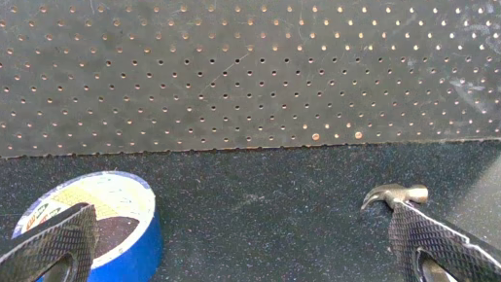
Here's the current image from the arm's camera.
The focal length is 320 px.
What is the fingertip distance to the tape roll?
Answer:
20.2 cm
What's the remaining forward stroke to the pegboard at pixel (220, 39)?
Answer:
25.3 cm
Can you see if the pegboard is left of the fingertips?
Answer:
Yes
